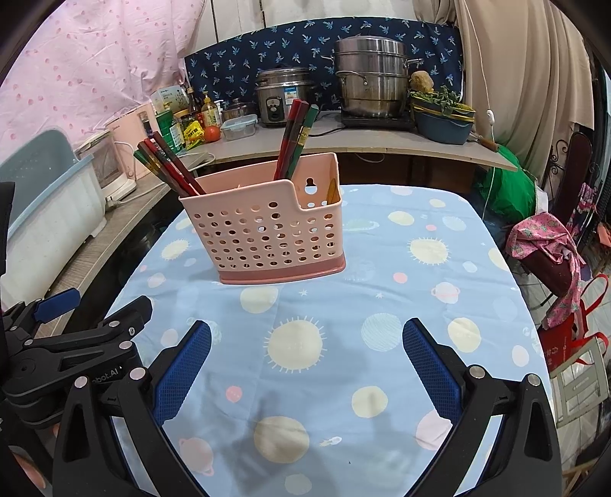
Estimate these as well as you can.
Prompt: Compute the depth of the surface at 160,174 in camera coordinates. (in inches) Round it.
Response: Estimated at 8 in.

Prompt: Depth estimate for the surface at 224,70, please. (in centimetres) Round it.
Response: The depth is 91 cm.

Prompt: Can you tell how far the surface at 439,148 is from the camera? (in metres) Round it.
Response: Depth: 0.60 m.

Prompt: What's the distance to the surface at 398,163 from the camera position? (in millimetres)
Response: It's 728 mm away.

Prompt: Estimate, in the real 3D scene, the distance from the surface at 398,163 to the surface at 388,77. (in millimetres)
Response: I get 322 mm.

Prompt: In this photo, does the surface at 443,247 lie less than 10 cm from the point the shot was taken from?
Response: nope

